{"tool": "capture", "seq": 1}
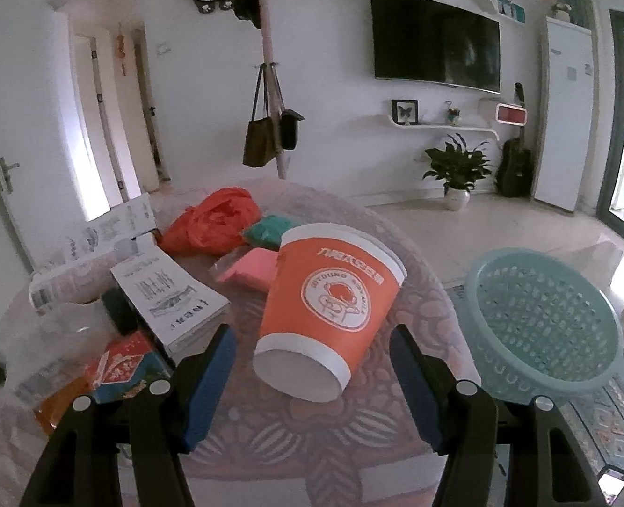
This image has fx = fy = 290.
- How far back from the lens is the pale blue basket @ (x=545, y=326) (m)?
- Roughly 0.373 m.
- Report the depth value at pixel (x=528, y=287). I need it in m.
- Roughly 0.385 m.
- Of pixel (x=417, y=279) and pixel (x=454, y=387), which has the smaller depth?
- Pixel (x=454, y=387).
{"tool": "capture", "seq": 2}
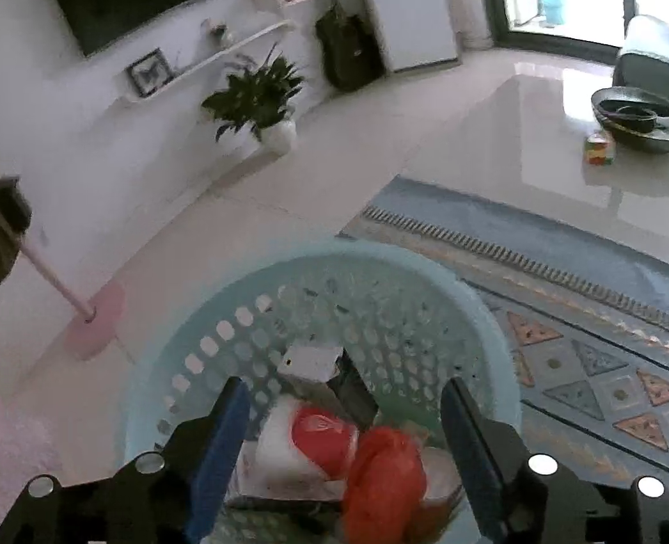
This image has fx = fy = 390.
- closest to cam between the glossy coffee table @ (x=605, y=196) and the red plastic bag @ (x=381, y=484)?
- The red plastic bag.
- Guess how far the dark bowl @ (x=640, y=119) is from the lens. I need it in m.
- Roughly 0.607 m.
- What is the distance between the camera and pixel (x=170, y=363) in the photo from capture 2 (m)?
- Roughly 0.286 m.
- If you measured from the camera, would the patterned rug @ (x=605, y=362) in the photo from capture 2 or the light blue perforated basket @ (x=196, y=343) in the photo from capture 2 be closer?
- The light blue perforated basket.
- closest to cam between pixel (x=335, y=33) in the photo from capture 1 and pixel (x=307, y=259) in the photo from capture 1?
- Pixel (x=307, y=259) in the photo from capture 1.
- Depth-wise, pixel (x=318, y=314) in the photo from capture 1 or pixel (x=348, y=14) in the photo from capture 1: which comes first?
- Pixel (x=318, y=314) in the photo from capture 1.
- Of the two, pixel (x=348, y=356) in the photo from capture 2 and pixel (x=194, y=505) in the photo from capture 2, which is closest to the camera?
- Pixel (x=194, y=505) in the photo from capture 2.
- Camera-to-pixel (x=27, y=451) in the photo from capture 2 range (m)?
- Roughly 1.080 m.
